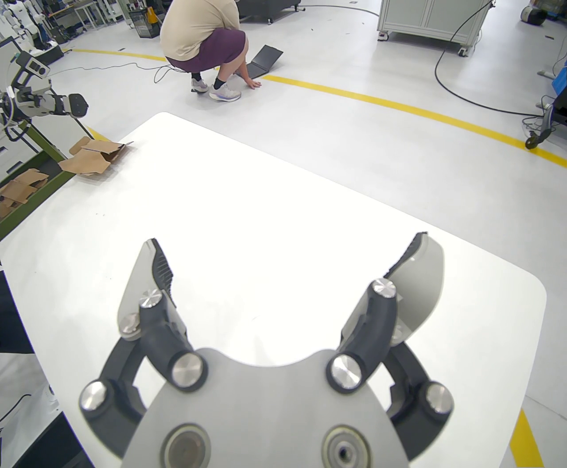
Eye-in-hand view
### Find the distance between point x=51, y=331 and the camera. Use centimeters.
about 35.0cm

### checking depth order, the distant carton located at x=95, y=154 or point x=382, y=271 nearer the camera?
point x=382, y=271

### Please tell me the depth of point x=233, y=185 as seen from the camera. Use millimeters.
about 467mm

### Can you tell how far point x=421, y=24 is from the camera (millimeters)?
about 1903mm

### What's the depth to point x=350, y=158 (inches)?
about 51.8in

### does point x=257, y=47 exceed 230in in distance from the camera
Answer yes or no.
no

